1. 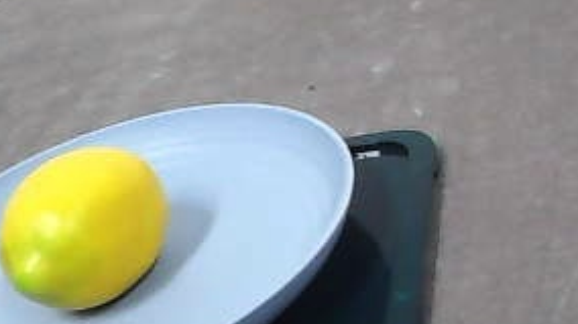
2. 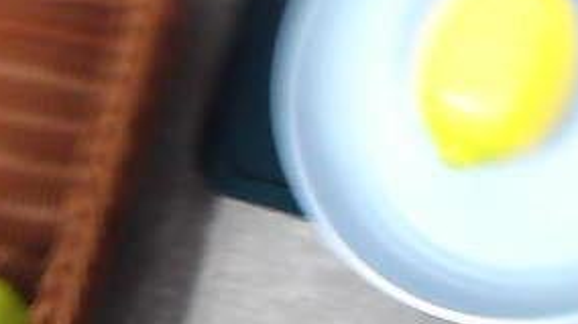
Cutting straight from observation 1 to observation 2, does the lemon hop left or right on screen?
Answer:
right
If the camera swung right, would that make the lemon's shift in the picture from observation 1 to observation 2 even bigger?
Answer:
no
